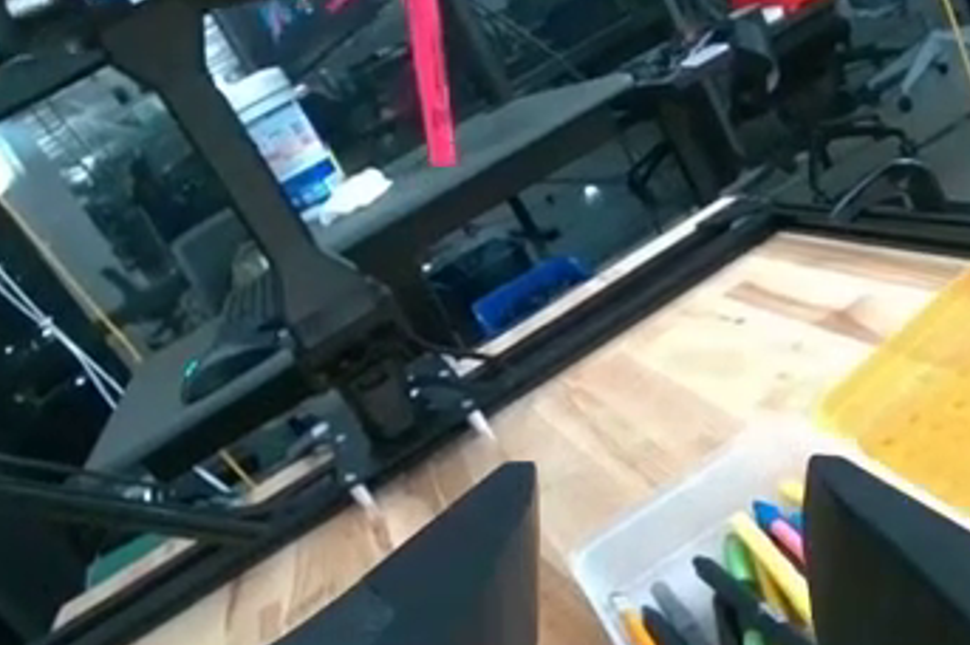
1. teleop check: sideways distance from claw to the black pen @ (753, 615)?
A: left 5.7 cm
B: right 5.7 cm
B: right 5.7 cm
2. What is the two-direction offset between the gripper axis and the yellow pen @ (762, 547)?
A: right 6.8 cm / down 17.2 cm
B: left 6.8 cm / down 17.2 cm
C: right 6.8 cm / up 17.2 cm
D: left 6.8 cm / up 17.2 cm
A: right 6.8 cm / down 17.2 cm
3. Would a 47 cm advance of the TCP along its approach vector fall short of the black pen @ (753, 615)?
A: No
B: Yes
A: No
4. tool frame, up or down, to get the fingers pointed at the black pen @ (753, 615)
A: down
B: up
A: down
